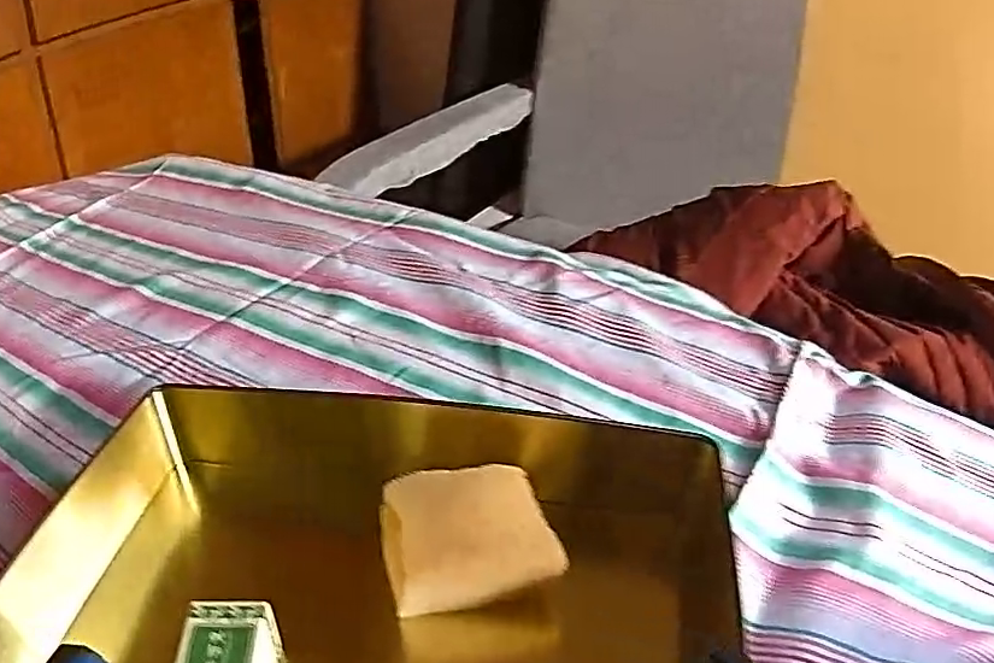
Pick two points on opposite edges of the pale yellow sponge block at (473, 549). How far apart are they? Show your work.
Real span ≈ 5.9 cm
Opposite edges: (456, 469), (486, 605)
Span in the image = √((486 − 456)² + (605 − 469)²) = 139 px
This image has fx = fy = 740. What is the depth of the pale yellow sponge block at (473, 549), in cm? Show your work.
Distance = focal length × real span / span in the image = 740 × 5.9 / 139 = 31.4 cm
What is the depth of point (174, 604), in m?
0.317
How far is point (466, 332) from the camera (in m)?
0.466
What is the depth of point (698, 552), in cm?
29.2
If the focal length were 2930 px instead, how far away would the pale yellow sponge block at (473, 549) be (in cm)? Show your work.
Distance = focal length × real span / span in the image = 2930 × 5.9 / 139 = 124.4 cm
